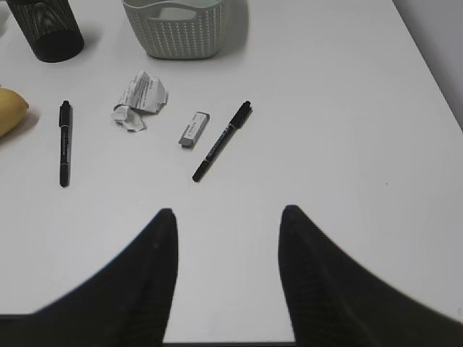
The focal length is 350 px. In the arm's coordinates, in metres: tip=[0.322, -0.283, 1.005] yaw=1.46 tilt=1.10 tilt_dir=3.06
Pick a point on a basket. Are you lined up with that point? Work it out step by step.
Basket: pixel (174, 29)
Going straight down, the gripper lands: below the picture
Offset right in the picture: about -0.075 m
Offset up in the picture: about 0.387 m
Picture right, in the arm's axes = (cos(yaw), sin(yaw)) = (cos(1.46), sin(1.46)) = (0.111, 0.994)
Picture up, in the arm's axes = (-sin(yaw), cos(yaw)) = (-0.994, 0.111)
Move = offset right * picture right + offset up * picture up = -0.075 * (0.111, 0.994) + 0.387 * (-0.994, 0.111) = (-0.393, -0.032) m
Target = tip + move = (0.322, -0.283) + (-0.393, -0.032) = (-0.071, -0.315) m
Length of the move = sqrt((-0.393)^2 + (-0.032)^2) = 0.394 m
Lined up (within 0.02 m)? 0.394 >= 0.02, so no
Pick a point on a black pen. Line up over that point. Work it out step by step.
Black pen: pixel (239, 119)
Going straight down, the gripper lands: below the picture
Offset right in the picture: about 0.006 m
Offset up in the picture: about 0.264 m
Picture right, in the arm's axes = (cos(yaw), sin(yaw)) = (cos(1.46), sin(1.46)) = (0.111, 0.994)
Picture up, in the arm's axes = (-sin(yaw), cos(yaw)) = (-0.994, 0.111)
Move = offset right * picture right + offset up * picture up = 0.006 * (0.111, 0.994) + 0.264 * (-0.994, 0.111) = (-0.262, 0.035) m
Target = tip + move = (0.322, -0.283) + (-0.262, 0.035) = (0.060, -0.248) m
Length of the move = sqrt((-0.262)^2 + 0.035^2) = 0.264 m
Already lined up (within 0.02 m)? 0.264 >= 0.02, so no
